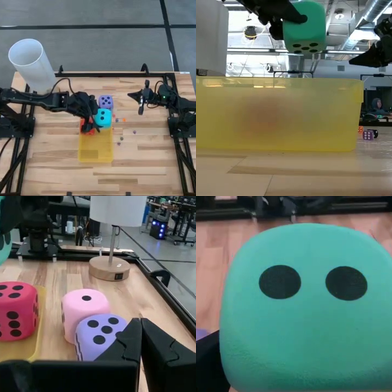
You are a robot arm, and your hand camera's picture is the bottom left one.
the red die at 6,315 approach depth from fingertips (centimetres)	15.1
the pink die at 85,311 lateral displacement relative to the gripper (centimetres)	left by 7.4
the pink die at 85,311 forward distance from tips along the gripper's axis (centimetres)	16.5
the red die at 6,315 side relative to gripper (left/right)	left
